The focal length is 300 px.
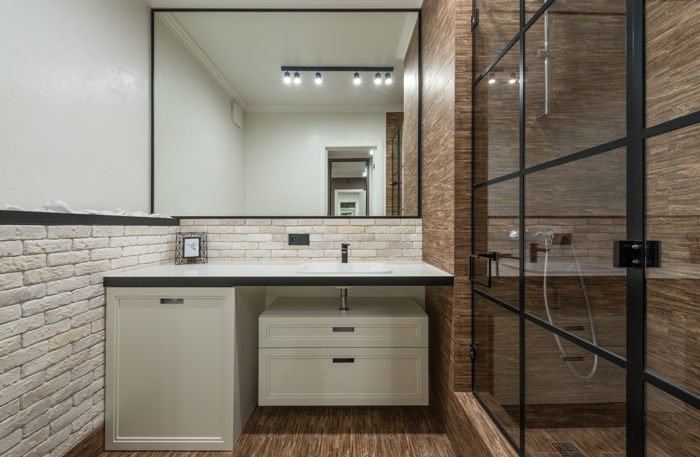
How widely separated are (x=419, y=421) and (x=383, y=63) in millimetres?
2224

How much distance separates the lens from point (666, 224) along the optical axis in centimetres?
54

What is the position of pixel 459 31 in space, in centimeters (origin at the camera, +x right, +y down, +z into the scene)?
(50, -90, 138)

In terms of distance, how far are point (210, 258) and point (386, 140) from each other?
57.8 inches

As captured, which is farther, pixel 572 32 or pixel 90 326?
pixel 90 326

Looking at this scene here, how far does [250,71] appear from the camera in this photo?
6.86ft

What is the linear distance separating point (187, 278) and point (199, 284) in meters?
0.06

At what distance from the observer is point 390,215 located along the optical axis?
82.2 inches

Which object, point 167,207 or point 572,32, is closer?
point 572,32

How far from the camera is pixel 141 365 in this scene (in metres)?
1.41

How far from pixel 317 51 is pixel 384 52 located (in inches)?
17.7

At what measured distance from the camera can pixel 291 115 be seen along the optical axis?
2100 mm

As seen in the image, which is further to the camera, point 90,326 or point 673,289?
point 90,326

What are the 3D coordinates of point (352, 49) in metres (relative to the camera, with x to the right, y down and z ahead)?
(0.02, -1.22, 2.05)

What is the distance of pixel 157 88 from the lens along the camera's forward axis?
6.78 feet

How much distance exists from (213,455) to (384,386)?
0.86 metres

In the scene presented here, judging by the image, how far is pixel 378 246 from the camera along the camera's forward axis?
210 cm

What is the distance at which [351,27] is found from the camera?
2.02 meters

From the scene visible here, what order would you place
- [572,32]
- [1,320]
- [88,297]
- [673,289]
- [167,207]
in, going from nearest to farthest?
1. [673,289]
2. [572,32]
3. [1,320]
4. [88,297]
5. [167,207]

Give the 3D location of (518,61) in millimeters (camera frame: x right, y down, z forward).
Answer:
(583, -579, 1048)

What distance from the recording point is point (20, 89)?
122cm

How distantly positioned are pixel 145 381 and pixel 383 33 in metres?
2.43

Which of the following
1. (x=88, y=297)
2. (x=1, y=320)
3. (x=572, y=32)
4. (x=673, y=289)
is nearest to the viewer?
(x=673, y=289)
